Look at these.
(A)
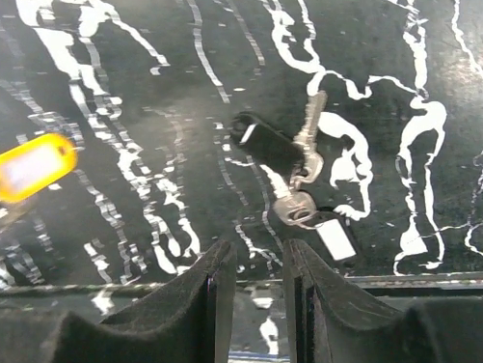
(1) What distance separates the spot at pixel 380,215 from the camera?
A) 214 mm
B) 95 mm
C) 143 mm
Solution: A)
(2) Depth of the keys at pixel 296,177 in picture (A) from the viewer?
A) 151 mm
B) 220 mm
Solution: B)
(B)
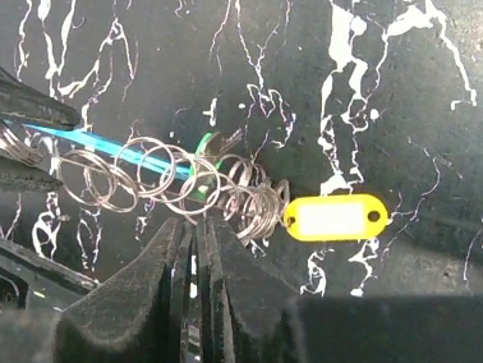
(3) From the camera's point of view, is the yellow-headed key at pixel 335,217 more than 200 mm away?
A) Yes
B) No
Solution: A)
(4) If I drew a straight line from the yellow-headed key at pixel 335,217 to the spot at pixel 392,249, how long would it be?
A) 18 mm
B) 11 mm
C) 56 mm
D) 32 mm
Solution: D)
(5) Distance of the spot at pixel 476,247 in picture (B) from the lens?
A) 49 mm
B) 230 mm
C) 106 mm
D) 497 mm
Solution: B)
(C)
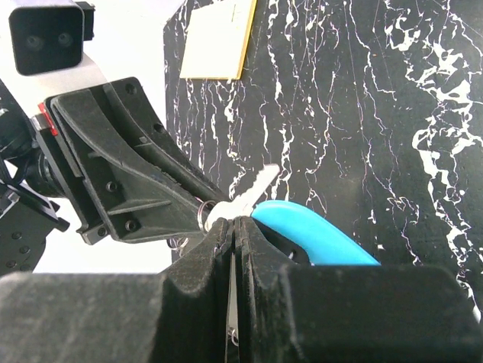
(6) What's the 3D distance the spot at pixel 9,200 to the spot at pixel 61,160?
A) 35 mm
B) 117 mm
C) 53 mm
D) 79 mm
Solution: D)
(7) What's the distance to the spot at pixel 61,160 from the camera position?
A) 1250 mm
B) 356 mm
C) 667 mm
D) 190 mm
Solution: D)
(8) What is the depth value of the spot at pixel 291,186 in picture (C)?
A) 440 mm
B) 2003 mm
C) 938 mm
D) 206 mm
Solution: A)
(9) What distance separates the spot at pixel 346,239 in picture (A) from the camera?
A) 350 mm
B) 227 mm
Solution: B)
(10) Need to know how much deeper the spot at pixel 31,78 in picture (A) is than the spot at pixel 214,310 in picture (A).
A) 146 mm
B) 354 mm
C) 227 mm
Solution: A)
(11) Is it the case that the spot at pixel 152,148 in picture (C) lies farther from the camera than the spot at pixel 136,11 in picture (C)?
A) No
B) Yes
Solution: A)
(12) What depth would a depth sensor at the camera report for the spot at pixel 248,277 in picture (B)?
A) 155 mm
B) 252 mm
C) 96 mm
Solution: C)
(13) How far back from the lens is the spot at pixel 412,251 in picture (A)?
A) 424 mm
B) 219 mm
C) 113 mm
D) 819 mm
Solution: B)
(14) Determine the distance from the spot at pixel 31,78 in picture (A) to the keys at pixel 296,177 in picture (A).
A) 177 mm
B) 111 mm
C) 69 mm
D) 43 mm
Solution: A)
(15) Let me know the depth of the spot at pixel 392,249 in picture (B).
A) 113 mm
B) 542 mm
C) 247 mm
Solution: C)
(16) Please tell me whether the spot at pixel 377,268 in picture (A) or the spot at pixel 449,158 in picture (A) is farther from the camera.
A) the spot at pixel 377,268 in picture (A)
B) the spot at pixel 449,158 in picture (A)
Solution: A)
